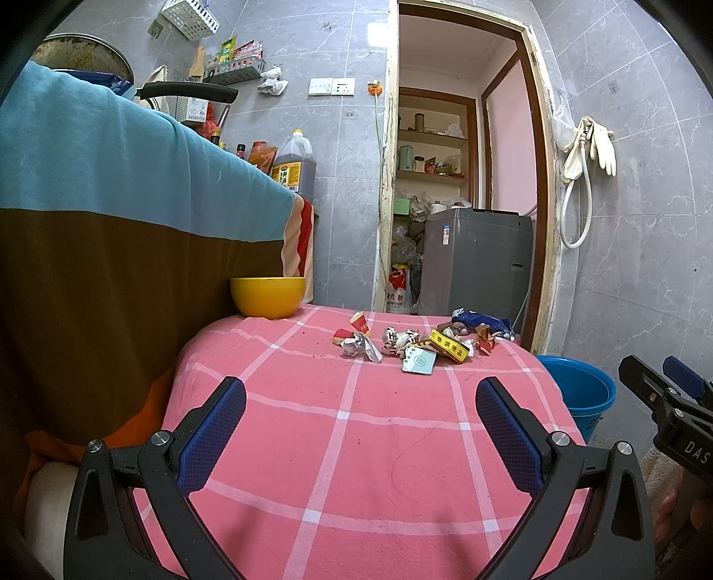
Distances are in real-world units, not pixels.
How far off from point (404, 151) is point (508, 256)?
1.298 meters

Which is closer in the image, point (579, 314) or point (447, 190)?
point (579, 314)

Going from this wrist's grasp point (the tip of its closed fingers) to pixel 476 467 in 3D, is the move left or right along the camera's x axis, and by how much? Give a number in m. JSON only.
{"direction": "right", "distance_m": 0.085}

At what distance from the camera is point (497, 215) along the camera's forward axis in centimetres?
122.0

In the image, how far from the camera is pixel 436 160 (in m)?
2.029

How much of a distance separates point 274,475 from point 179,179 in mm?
253

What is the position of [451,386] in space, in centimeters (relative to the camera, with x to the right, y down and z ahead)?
(9.5, 8.7, 25.9)

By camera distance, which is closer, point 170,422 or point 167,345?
point 170,422

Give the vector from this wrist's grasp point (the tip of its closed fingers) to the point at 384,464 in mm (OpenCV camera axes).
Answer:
(19, 77, 33)

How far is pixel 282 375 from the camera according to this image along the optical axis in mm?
263

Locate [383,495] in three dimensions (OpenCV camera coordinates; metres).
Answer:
(0.016, 0.119, 0.137)

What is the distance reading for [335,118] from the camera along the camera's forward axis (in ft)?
2.663

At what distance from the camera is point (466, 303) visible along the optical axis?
130.2cm

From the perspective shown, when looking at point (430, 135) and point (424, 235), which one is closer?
point (424, 235)

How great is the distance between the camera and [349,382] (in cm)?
25.9

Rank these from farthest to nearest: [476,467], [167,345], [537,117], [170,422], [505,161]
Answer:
[505,161], [537,117], [167,345], [170,422], [476,467]

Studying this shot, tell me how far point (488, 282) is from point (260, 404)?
4.323 ft

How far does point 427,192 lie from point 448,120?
0.767 metres

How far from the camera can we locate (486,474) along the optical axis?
148 millimetres

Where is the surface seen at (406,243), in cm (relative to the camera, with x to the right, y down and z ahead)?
(33.7, -39.9, 184.9)

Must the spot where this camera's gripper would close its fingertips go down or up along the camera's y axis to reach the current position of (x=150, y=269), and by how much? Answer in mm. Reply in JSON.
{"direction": "up", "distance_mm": 63}

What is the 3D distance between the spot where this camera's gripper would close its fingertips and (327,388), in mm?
132

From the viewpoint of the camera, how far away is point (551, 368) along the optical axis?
52.1cm

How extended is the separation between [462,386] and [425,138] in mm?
2282

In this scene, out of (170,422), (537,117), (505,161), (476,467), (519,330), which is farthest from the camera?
(505,161)

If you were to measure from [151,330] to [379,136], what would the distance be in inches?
35.56

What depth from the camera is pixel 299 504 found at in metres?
0.125
